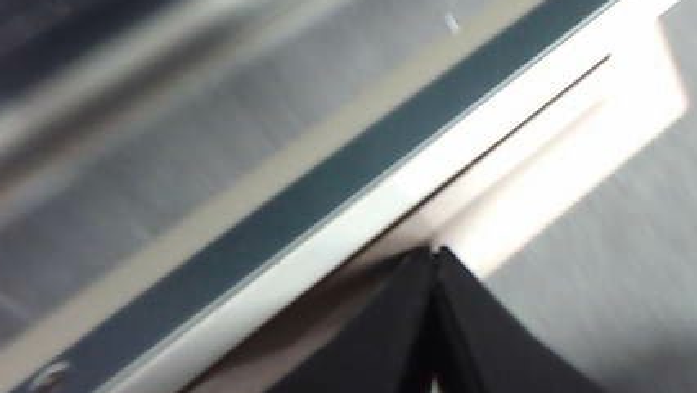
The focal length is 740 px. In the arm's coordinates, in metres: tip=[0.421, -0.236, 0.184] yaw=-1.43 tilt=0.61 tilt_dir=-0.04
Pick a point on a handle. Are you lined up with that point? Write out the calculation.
Handle: pixel (583, 140)
Spot straight below the gripper: (380, 302)
Error right in the image ~ 0.035 m
Error up in the image ~ 0.032 m
Image right, in the arm's axes = (cos(yaw), sin(yaw)) = (cos(-1.43), sin(-1.43)) = (0.140, -0.990)
Image up, in the arm's axes = (-sin(yaw), cos(yaw)) = (0.990, 0.140)
Move = error right * image right + error up * image up = 0.035 * (0.140, -0.990) + 0.032 * (0.990, 0.140) = (0.037, -0.030) m
Target = tip + move = (0.421, -0.236) + (0.037, -0.030) = (0.458, -0.266) m
Distance to move = sqrt(0.037**2 + (-0.030)**2) = 0.048 m
Lined up (within 0.02 m)? 0.048 >= 0.02, so no
